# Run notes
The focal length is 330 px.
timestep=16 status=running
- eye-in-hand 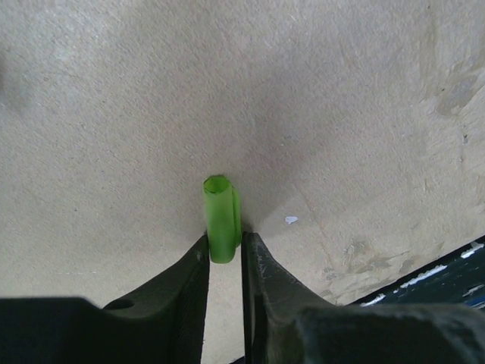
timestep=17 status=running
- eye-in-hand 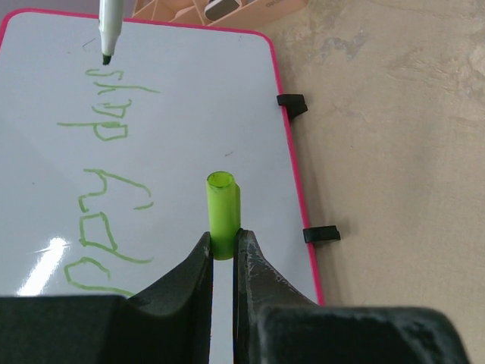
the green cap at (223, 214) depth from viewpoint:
0.127 meters
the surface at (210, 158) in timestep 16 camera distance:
0.121 meters
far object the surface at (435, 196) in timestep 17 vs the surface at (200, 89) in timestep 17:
The surface at (200, 89) in timestep 17
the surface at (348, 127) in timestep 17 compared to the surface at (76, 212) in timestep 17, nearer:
The surface at (76, 212) in timestep 17
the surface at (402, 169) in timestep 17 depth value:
0.289 meters
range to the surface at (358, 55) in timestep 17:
0.354 meters
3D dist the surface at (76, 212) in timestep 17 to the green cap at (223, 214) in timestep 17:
0.198 meters
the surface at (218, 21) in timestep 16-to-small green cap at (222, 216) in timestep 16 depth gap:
0.038 meters
